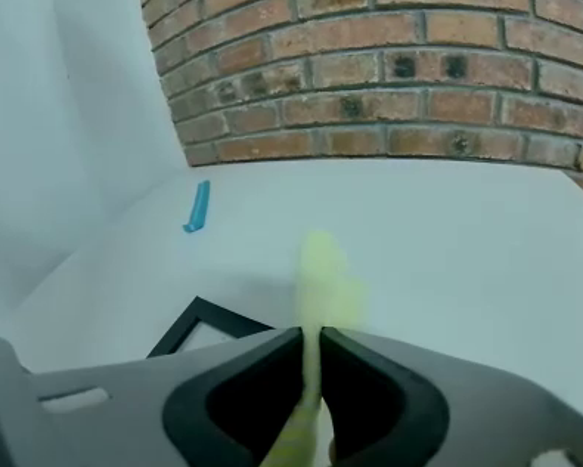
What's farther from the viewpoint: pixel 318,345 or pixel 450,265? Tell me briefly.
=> Pixel 450,265, it's more distant.
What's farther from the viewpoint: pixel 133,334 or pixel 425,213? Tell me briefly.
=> Pixel 425,213, it's more distant.
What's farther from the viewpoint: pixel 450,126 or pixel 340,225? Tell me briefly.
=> Pixel 450,126, it's more distant.
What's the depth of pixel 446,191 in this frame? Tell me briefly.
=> Somewhere near 23.3 cm.
